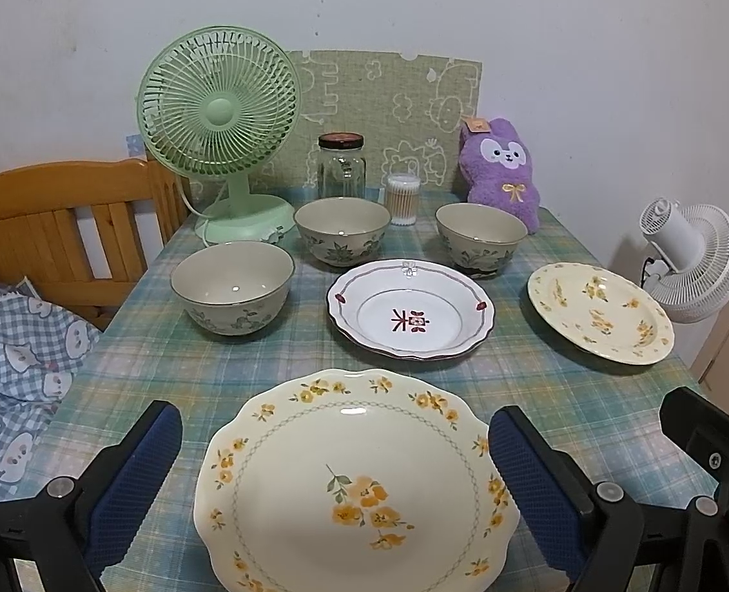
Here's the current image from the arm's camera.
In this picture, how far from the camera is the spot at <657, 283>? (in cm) approx. 71.4 cm
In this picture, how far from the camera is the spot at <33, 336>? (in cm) approx. 64.6 cm
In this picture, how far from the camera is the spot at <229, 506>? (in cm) approx. 22.6 cm
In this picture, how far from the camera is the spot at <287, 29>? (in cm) approx. 56.6 cm
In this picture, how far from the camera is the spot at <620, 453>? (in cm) approx. 28.5 cm
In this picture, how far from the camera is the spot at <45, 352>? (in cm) approx. 64.8 cm
